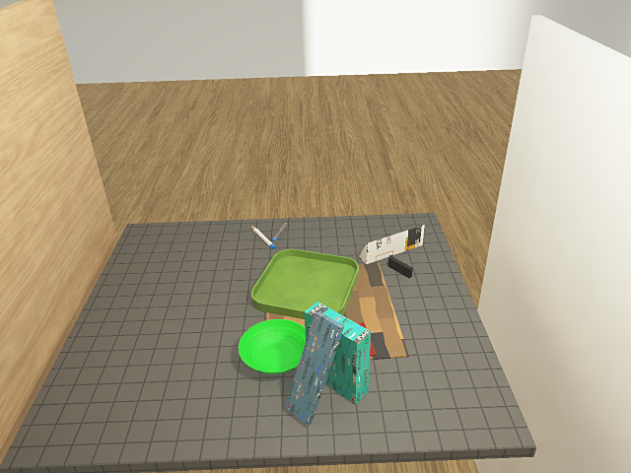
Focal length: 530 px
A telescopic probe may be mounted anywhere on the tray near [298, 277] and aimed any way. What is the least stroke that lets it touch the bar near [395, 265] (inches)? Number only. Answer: 2.9
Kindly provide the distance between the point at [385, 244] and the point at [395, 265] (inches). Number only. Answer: 2.2
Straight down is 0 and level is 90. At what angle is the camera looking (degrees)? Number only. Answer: 57
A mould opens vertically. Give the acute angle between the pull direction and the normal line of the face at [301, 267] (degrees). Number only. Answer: 0
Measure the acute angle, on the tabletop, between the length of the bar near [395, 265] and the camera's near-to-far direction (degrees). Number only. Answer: 41
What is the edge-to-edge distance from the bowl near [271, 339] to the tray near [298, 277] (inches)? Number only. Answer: 1.7
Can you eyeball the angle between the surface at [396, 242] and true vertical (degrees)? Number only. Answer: 0
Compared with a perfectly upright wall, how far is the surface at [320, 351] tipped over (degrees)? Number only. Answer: 28
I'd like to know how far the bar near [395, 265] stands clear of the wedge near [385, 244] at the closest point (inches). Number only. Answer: 1.0
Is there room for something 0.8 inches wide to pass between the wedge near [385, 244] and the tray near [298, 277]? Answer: yes
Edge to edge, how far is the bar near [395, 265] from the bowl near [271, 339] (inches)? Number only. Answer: 11.5
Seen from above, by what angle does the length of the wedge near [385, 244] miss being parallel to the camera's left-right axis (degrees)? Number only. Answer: 28
